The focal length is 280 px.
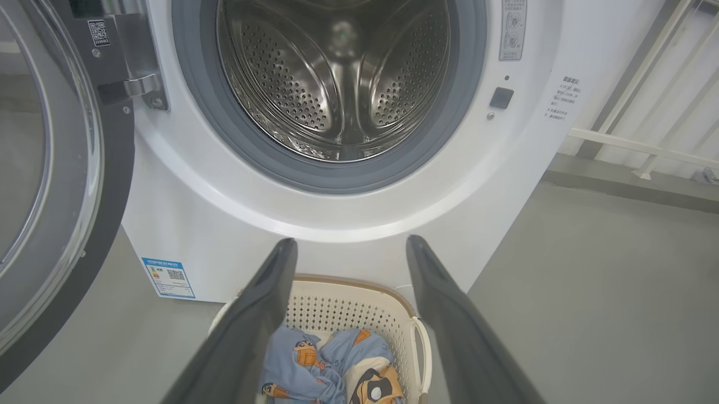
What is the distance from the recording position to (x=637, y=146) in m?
1.104

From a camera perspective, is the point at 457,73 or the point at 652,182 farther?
the point at 652,182

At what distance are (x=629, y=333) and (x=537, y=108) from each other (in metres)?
0.620

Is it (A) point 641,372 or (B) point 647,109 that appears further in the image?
(B) point 647,109

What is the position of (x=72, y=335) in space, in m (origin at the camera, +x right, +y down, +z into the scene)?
(-0.456, 0.223, 0.407)

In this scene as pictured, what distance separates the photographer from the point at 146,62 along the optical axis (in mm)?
255

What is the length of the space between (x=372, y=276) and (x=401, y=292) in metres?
0.064

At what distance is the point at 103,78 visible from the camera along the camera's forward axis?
8.29 inches

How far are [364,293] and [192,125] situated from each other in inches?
12.78

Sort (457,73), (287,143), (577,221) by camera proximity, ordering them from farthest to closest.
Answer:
(577,221) → (287,143) → (457,73)

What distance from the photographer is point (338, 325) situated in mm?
462

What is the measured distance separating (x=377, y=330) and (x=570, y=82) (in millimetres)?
427

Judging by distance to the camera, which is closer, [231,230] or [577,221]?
[231,230]

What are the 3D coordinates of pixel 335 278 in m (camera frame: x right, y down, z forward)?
(-0.038, 0.128, 0.427)

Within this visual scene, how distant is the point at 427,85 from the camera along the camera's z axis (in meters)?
0.314

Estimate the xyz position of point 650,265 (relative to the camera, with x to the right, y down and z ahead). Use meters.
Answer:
(0.845, 0.202, 0.761)

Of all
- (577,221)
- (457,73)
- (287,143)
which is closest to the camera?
(457,73)

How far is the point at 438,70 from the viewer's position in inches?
11.71

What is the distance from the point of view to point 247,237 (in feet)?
1.239

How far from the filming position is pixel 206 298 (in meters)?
0.458

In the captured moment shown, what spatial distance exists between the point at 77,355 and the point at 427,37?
658 millimetres

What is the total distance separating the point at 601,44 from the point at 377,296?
15.89 inches

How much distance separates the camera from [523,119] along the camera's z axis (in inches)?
11.74
